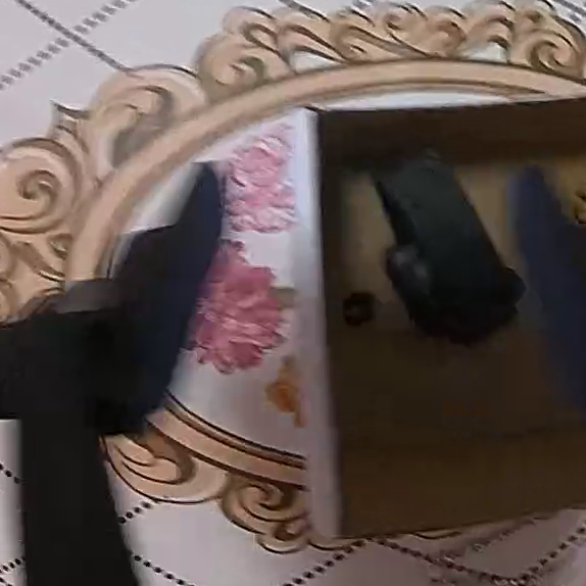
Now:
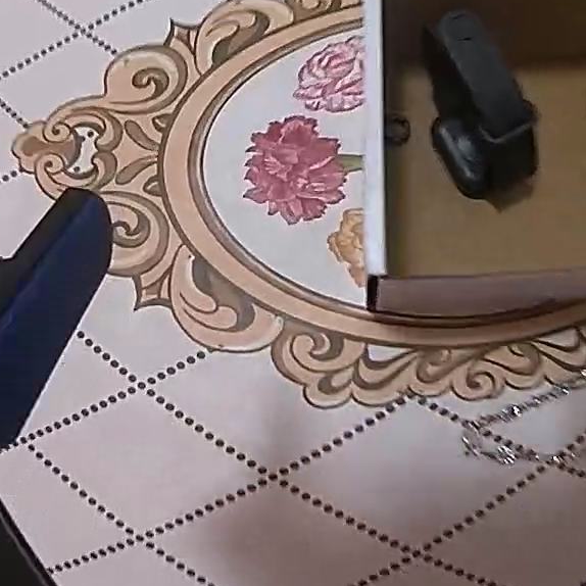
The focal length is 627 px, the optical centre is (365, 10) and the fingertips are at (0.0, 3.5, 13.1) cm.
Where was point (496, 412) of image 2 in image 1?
[459, 546]
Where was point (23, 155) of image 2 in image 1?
out of view
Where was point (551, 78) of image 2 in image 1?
[532, 174]
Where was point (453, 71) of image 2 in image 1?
[412, 231]
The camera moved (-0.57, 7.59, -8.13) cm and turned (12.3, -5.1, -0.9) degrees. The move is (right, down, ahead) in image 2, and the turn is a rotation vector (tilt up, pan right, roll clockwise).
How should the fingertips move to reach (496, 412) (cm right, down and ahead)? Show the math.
Same point in image 1: (459, 546)
Lens distortion: too large to triangulate
Estimated depth ≈ 19.7 cm
Right of the camera ≈ 4.9 cm
Down from the camera ≈ 15.1 cm
Offset = (right, down, depth) - fingertips = (4.9, 15.1, 19.7) - (0.0, 3.5, 13.1) = (4.9, 11.6, 6.6) cm
Is that point where the fingertips would close? no
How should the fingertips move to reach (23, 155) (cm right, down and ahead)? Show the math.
Same point in image 1: out of view, so can't triangulate
Estimated depth ≈ 25.3 cm
Right of the camera ≈ -15.7 cm
Down from the camera ≈ 6.7 cm
Offset = (right, down, depth) - fingertips = (-15.7, 6.7, 25.3) - (0.0, 3.5, 13.1) = (-15.7, 3.2, 12.2) cm
Is that point where the fingertips would close? no
